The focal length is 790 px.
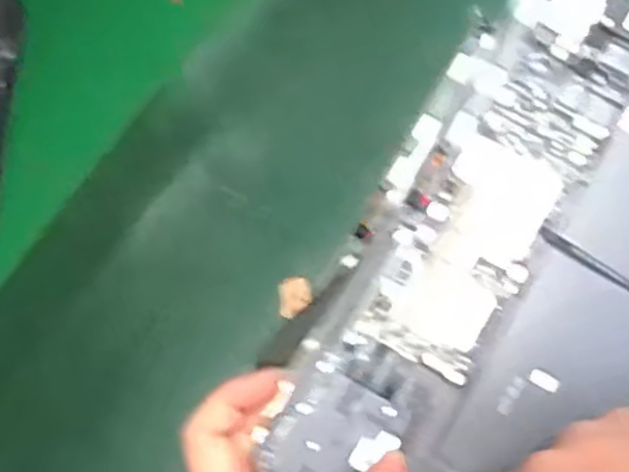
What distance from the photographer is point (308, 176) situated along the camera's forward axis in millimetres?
420

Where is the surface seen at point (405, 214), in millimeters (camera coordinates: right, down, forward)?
(38, -9, 327)

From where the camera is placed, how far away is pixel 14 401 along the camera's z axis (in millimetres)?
394

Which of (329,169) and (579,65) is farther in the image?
(329,169)

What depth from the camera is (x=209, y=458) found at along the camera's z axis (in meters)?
0.292

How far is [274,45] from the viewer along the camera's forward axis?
1.429 feet

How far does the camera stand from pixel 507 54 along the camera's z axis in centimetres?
34.3

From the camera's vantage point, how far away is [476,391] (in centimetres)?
31.4

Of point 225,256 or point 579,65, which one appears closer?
point 579,65

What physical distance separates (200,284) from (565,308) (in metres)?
0.183

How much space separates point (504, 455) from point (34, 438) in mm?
229

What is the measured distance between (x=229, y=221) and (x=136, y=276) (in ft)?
0.179

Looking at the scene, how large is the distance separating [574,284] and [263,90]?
0.199m

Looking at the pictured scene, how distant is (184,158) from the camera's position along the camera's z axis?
41.8 centimetres

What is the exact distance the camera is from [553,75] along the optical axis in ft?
1.109

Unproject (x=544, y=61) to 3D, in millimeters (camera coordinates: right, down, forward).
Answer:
(99, -74, 339)

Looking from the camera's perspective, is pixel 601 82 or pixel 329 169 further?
pixel 329 169

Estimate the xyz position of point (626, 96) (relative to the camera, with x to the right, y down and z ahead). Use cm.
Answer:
(13.3, -5.9, 33.3)

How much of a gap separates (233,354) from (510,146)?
17.2 cm

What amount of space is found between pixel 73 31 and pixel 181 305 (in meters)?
0.172

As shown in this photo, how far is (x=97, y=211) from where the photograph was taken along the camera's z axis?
0.412m
